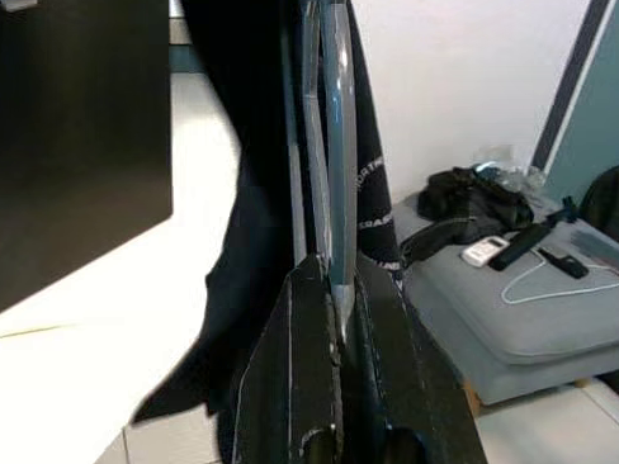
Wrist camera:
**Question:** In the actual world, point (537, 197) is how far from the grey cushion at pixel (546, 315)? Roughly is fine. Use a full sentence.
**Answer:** Measured in 3D, the distance from point (537, 197) to the grey cushion at pixel (546, 315) is 30cm.

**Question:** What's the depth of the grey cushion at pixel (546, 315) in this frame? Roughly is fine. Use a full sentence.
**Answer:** From the viewpoint of this photo, the grey cushion at pixel (546, 315) is 96cm away.

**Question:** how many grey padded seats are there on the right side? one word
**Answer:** one

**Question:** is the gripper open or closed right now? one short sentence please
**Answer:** the gripper looks closed, or very nearly so.

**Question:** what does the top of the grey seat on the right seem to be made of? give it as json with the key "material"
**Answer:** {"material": "fabric"}

